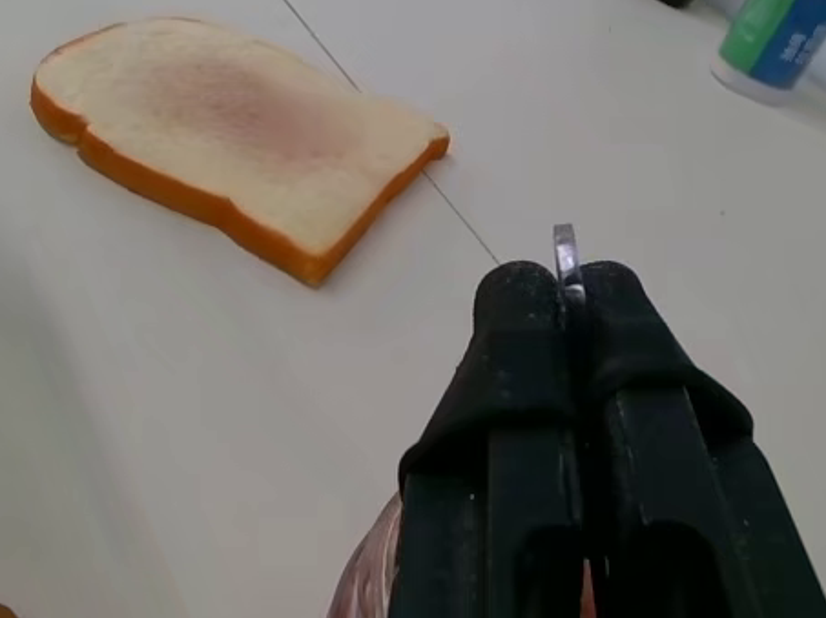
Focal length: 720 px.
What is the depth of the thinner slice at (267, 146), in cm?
28.1
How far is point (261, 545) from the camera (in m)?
0.172
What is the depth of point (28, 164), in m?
0.240
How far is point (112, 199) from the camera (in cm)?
24.1
